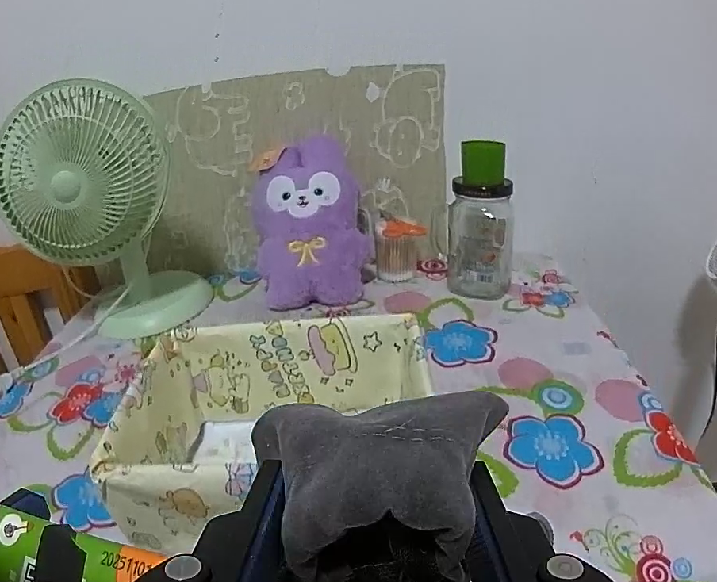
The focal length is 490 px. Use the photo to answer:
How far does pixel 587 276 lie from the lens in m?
0.713

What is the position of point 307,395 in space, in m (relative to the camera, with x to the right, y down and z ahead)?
(-0.040, 0.080, 0.372)

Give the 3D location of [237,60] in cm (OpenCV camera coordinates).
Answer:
(-16.3, -31.5, 59.7)

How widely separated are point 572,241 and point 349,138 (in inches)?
14.24

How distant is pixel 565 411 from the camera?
0.384 m

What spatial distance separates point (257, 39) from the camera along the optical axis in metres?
0.584

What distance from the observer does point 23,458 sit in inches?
14.36

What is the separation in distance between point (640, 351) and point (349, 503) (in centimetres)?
85.0

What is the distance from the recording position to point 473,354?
0.472 metres

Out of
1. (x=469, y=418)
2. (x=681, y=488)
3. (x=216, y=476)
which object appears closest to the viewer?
(x=469, y=418)

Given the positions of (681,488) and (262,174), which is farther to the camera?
(262,174)

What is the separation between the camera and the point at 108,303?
620mm

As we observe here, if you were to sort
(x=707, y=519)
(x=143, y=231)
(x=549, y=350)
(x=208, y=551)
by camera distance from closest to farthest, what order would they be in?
1. (x=208, y=551)
2. (x=707, y=519)
3. (x=549, y=350)
4. (x=143, y=231)

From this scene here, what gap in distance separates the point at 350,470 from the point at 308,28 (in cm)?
62.5

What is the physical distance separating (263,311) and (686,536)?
0.510m

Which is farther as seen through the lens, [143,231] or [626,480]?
[143,231]

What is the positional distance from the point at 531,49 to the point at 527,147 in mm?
143

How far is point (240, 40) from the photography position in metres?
0.585

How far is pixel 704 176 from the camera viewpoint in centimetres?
63.2

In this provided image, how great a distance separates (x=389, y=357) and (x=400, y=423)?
26.0cm

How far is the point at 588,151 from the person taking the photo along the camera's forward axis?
24.94 inches

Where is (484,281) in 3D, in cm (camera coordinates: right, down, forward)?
(14.8, -1.3, 56.7)
